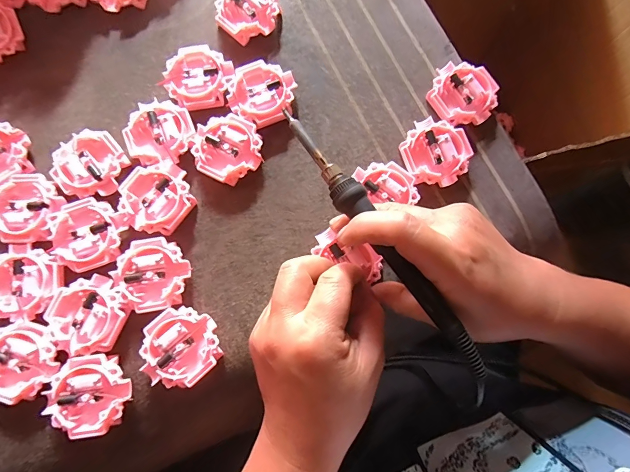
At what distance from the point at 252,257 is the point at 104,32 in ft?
0.790

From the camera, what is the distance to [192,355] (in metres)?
0.260

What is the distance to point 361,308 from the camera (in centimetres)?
23.7

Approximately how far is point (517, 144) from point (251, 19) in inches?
30.51

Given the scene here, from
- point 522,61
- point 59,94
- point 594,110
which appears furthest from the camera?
point 522,61

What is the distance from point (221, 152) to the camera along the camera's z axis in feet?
0.941

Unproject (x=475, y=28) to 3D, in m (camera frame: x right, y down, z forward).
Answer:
(0.362, -0.468, 0.795)

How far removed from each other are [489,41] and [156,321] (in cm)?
87.6

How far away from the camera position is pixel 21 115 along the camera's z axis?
0.312 metres

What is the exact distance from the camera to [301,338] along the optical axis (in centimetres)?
19.8

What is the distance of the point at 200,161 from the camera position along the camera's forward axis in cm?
28.2

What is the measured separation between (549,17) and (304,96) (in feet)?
2.079

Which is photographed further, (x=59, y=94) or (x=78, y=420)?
(x=59, y=94)

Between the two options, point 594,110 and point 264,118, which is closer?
point 264,118

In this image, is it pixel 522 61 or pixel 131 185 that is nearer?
pixel 131 185

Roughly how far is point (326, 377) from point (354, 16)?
0.299 m

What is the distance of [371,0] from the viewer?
0.320m

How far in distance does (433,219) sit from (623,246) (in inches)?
42.44

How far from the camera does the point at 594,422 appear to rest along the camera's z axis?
249mm

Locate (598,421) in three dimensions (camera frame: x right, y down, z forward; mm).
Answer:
(204, 133, 249)

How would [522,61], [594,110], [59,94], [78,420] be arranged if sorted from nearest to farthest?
[78,420] < [59,94] < [594,110] < [522,61]

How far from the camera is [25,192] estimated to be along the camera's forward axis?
29.2 centimetres

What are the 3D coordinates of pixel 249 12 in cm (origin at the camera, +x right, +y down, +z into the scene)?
(-5.5, -19.0, 30.9)
